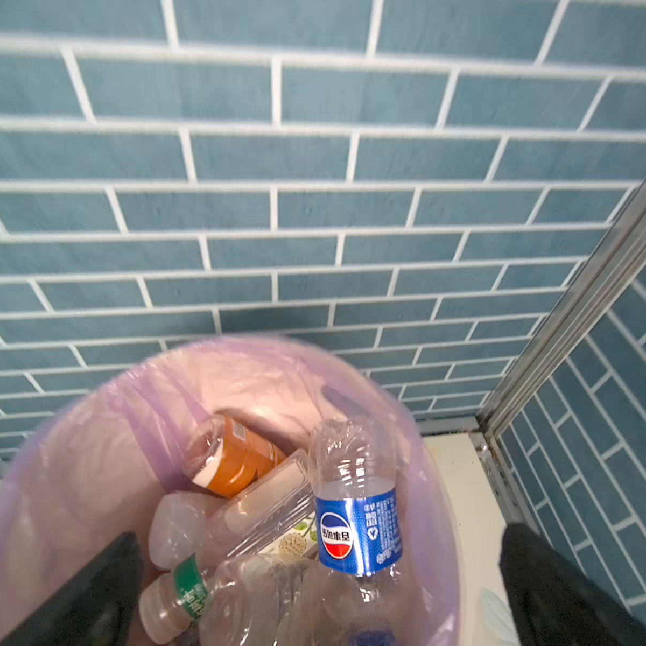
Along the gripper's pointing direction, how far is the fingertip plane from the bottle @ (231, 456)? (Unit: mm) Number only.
175

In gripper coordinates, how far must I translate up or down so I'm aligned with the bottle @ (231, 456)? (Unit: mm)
down by 141

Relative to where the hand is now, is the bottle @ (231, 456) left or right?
left

